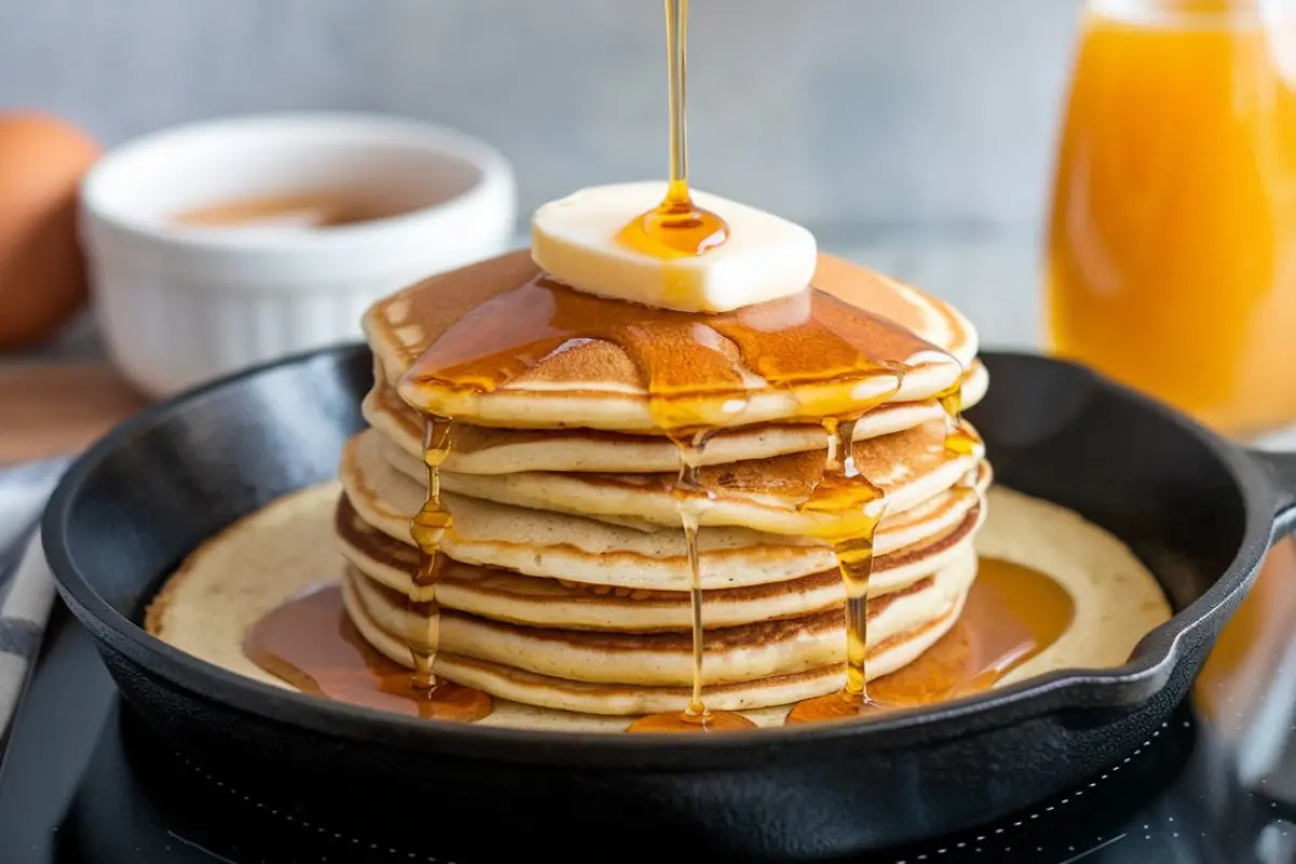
Let me know the length of the pancake located at (309, 559).
Answer: 203 mm
Let me know the length of the golden brown pancake located at (620, 541).
Answer: 105 mm
Let me know the length of the top pancake located at (633, 446).
Answer: 104 mm
Let me know the length of the pat of butter.
Answer: 51 mm
Please give distance of the top pancake located at (633, 446) from the pat of butter located at (669, 280).
Answer: 31 mm
From this vantage point, how far off is the pancake located at (309, 559)?
Answer: 507 mm
distance camera the top pancake located at (633, 446)
Answer: 421 mm
